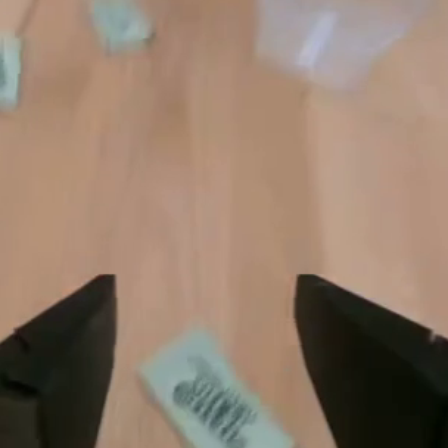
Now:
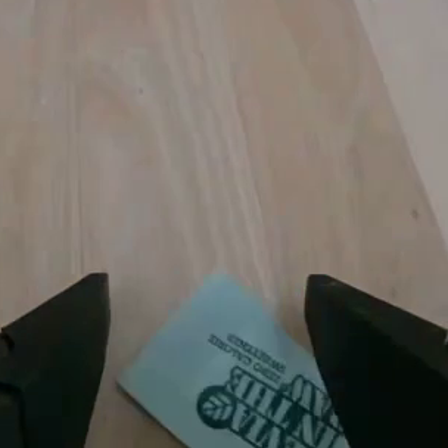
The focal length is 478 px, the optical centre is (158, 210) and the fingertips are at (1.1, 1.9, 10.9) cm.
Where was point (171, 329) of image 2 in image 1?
[166, 350]
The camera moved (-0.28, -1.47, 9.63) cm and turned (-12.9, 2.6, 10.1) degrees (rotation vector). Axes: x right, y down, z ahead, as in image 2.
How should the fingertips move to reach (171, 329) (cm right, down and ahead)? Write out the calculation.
In image 1: (166, 350)
Lens distortion: small
Without the rotation = (166, 350) rotated by (12.9, -2.6, -10.1) degrees = (159, 238)
Shift in y = 238 - 329 = -91 px
Pixels from centre = 238 - 210 = 28 px
Depth = (focal length * move down - pixels from centre * move ahead) / shift = (478 * (-1.47) - 28 * 9.63) / (-91) = (-702.66 - 269.64) / (-91) = -972.3 / (-91) = 10.7 cm
Right of the camera = (x - centre x) * depth / focal length = (171 - 158) * 10.7 / 478 = 0.3 cm
Down from the camera = (y - centre y) * depth / focal length = (329 - 210) * 10.7 / 478 = 2.7 cm
From the fingertips = (right, down, depth) - fingertips = (0.3, 2.7, 10.7) - (1.1, 1.9, 10.9) = (-0.8, 0.8, -0.2) cm
Would the fingertips close on that exact spot? yes
